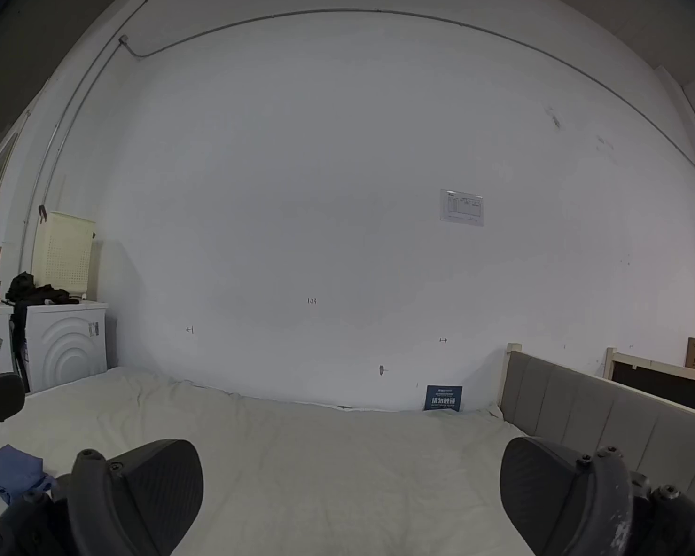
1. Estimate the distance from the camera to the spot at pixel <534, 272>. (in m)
1.135 m.
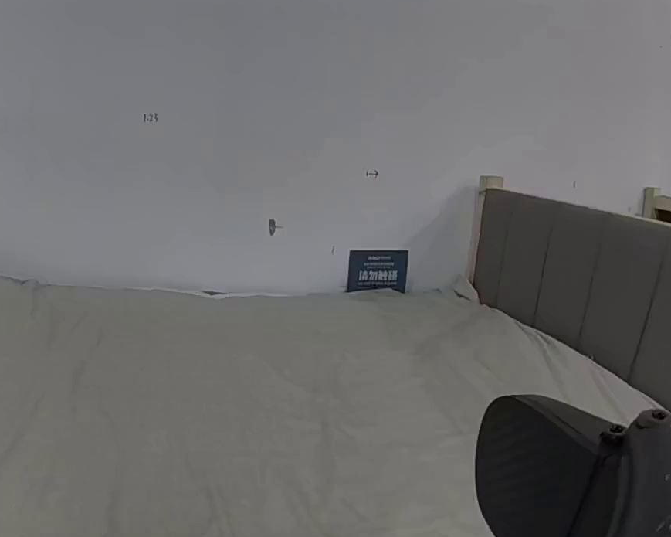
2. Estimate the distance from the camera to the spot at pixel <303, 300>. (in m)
1.119 m.
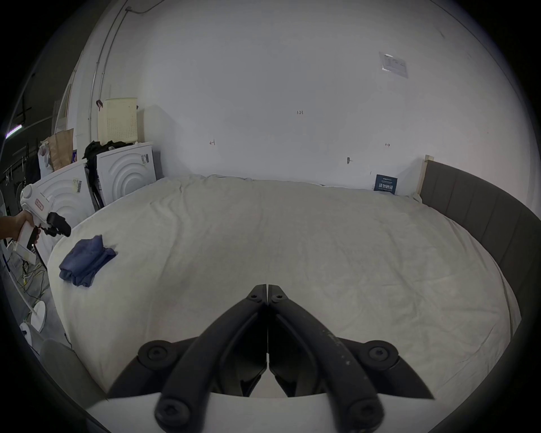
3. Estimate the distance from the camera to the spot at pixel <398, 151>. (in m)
0.795 m.
